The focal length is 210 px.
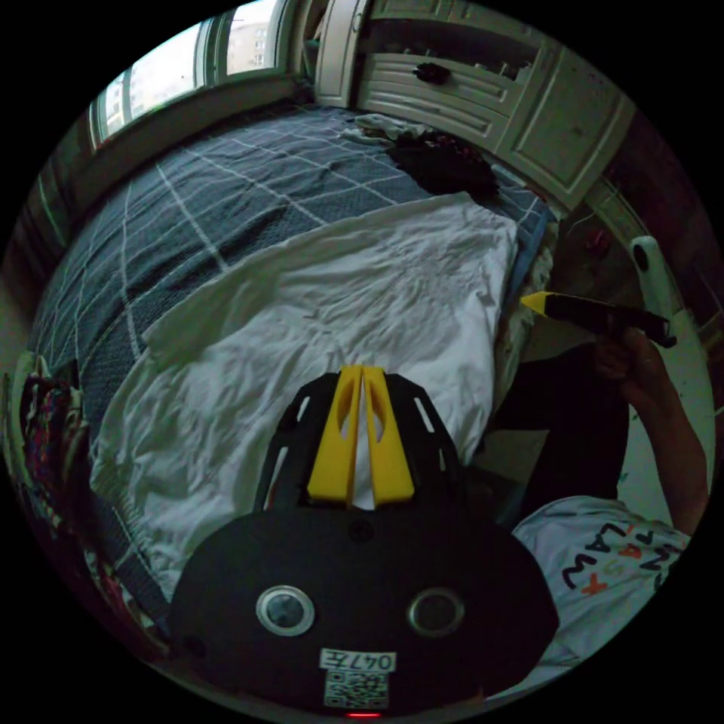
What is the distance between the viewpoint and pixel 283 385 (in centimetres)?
24.1

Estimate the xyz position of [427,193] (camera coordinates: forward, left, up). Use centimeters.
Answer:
(51.4, -19.8, 54.6)

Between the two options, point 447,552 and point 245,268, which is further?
point 245,268

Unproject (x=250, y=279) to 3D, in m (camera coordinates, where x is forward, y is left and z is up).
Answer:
(0.272, 0.166, 0.132)

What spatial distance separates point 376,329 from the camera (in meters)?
0.297

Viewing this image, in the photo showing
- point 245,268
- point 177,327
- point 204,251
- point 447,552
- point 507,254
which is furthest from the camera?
point 507,254

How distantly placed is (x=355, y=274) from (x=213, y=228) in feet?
1.259

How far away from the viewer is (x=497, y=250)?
0.432m

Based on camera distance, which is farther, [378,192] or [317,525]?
[378,192]

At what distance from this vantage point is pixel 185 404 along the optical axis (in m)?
0.206

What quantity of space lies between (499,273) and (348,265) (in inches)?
13.14

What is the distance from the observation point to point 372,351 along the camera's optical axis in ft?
0.933

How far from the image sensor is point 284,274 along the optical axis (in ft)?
0.978

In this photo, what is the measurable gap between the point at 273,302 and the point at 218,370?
0.126m

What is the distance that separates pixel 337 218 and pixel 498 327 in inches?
16.50

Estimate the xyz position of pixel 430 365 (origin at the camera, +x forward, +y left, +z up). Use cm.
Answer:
(28.3, -9.1, 0.5)

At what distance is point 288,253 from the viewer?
29.8 centimetres

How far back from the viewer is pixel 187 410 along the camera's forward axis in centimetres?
20.5

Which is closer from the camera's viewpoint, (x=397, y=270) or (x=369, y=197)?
(x=397, y=270)

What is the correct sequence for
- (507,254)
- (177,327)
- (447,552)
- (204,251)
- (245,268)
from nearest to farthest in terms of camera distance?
(447,552), (177,327), (245,268), (204,251), (507,254)

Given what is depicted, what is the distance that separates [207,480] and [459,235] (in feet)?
2.148

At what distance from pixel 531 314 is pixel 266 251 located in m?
0.588

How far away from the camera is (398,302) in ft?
1.052
